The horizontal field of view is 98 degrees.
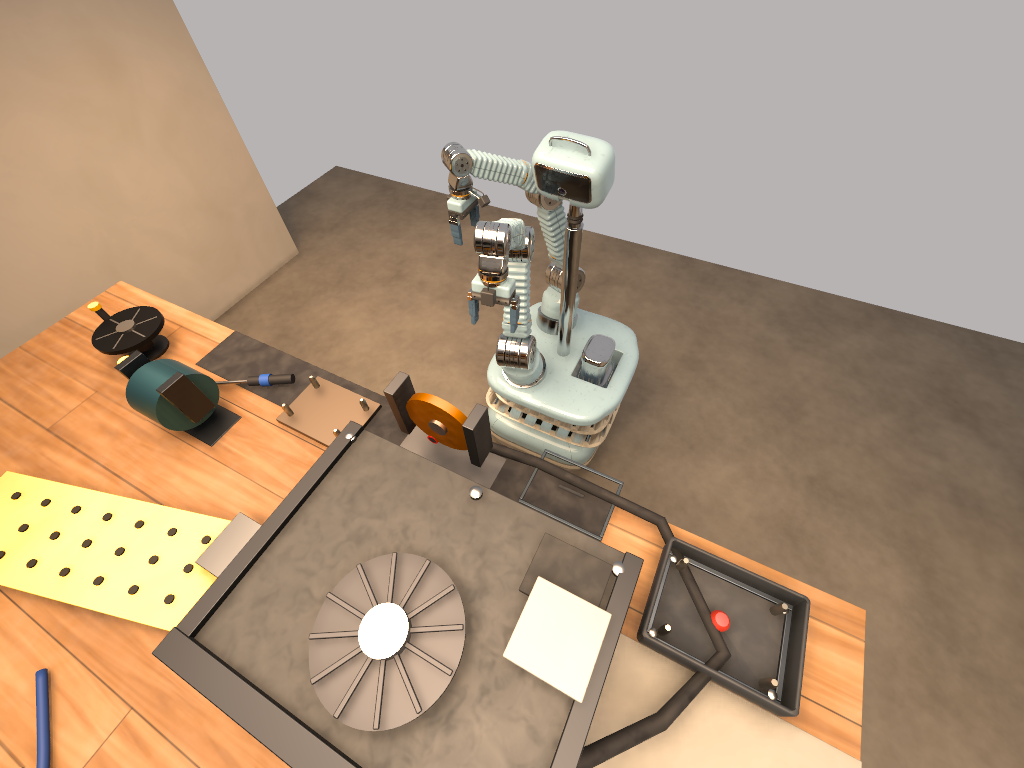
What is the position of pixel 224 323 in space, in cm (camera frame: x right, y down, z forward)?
(-163.6, -34.4, 251.5)

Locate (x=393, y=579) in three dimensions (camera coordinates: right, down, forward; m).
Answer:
(-0.180, 0.297, 0.672)

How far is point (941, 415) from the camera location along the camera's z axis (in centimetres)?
199.7

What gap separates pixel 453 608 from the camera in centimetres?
65.4

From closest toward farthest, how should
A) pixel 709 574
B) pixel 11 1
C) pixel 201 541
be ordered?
pixel 709 574 < pixel 201 541 < pixel 11 1

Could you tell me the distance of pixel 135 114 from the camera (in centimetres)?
189.0

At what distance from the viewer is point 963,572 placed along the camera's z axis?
160.2 cm

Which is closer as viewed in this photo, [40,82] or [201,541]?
[201,541]

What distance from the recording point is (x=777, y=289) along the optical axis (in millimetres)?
2529

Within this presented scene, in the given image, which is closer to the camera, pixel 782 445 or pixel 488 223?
pixel 488 223

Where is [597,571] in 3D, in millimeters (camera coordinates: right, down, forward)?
(135, 296, 698)

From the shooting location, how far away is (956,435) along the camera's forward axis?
1.934 m

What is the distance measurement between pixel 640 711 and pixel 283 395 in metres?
1.095

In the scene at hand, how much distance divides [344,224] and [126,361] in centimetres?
229.8

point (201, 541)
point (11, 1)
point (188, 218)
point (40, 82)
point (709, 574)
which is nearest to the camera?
point (709, 574)

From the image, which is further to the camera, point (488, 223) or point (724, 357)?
point (724, 357)

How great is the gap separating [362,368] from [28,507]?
135.7 centimetres

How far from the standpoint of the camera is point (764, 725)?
750mm

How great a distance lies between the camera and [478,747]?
58.2 centimetres

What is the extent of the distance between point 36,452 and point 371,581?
1.102 meters

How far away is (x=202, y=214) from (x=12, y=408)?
1429 millimetres

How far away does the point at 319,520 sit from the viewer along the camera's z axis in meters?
0.774

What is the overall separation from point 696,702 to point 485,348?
1790mm
